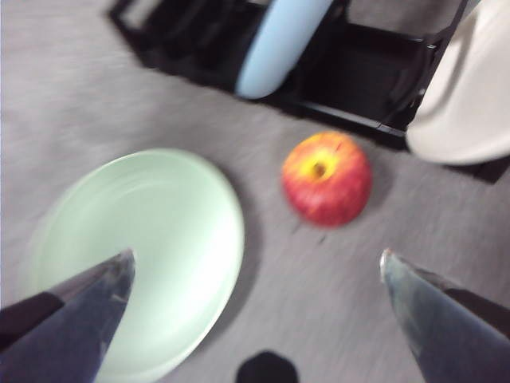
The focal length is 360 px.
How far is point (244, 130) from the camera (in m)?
0.374
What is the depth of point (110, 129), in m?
0.414
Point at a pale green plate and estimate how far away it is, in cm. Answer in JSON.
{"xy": [163, 203], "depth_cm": 35.8}
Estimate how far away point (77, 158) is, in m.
0.407
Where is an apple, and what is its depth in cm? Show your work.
Pixel: (327, 175)
Endpoints: (298, 144), (358, 214)
Size in pixels = √((358 − 298)² + (214 − 144)²) = 92 px
Actual size ≈ 7.1 cm
Depth = focal length × actual size / size in pixels = 360 × 7.1 / 92 = 27.8 cm
